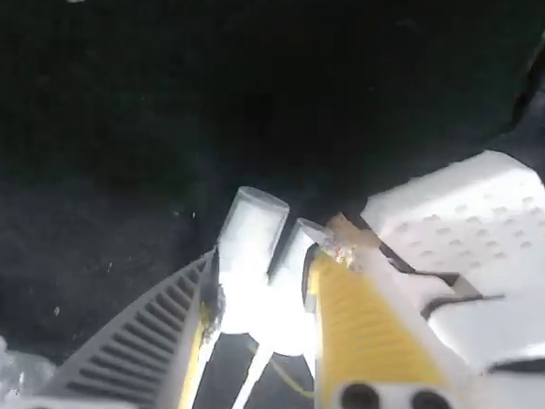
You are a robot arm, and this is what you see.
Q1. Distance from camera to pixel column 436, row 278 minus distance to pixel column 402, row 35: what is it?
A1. 3.7 cm

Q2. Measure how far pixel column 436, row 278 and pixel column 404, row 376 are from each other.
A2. 9.5 cm

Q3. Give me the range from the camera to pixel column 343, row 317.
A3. 10.4 cm

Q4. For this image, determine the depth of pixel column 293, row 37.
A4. 12.1 cm

